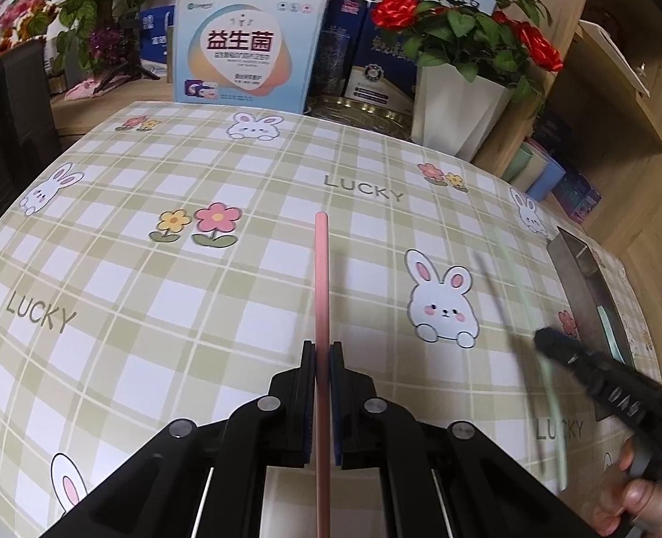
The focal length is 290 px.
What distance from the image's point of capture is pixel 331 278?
21.9 centimetres

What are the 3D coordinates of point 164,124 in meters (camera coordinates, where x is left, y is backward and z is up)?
(0.239, -0.326, 0.212)

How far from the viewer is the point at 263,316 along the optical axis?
186 millimetres

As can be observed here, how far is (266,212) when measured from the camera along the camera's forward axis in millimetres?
249

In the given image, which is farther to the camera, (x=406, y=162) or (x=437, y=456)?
(x=406, y=162)

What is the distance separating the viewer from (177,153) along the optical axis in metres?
0.283

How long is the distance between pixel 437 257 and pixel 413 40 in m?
0.299

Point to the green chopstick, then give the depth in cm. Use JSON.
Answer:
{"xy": [550, 388], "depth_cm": 19.6}

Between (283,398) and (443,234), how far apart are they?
260mm

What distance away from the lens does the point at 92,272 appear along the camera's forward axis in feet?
0.552

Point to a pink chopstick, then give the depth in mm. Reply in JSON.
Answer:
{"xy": [322, 287], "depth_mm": 147}

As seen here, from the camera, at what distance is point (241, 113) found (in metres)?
0.379

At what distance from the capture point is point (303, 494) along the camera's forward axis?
120 mm

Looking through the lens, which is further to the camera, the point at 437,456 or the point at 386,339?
the point at 386,339

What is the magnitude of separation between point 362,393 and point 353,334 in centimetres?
10.7

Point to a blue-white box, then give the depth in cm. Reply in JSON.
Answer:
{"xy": [244, 54], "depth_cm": 38.1}

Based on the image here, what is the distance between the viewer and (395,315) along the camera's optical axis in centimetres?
21.0

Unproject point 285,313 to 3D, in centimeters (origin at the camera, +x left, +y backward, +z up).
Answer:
(3.1, -19.1, -3.0)

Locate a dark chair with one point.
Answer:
(1,119)

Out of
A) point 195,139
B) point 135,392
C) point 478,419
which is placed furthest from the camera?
point 195,139

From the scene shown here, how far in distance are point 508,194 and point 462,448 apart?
0.466m
